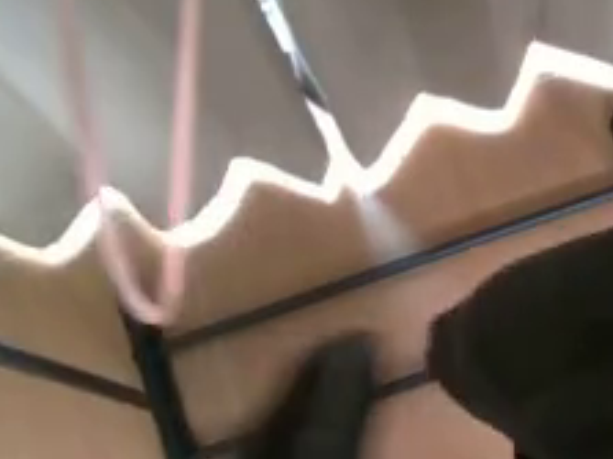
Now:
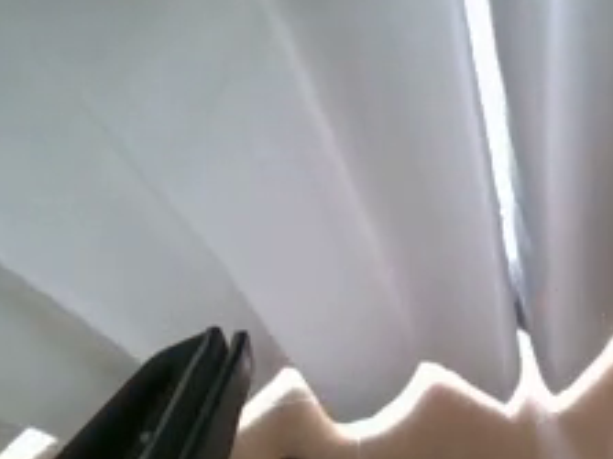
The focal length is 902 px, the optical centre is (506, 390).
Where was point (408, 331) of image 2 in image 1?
[210, 133]
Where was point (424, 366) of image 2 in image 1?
[236, 163]
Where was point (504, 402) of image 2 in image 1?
[320, 186]
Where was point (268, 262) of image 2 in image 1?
[21, 40]
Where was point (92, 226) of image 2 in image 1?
out of view
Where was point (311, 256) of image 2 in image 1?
[68, 34]
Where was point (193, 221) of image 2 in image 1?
out of view
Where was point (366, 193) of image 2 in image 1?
out of view
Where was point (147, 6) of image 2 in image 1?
out of view
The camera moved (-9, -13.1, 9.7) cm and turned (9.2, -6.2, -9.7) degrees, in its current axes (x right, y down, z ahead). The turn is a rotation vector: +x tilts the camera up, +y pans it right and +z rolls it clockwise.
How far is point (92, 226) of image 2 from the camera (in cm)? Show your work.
Match in image 1: out of view, so can't triangulate
Depth: about 74.9 cm
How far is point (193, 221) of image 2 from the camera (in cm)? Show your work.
Match in image 1: out of view, so can't triangulate
Depth: about 70.8 cm
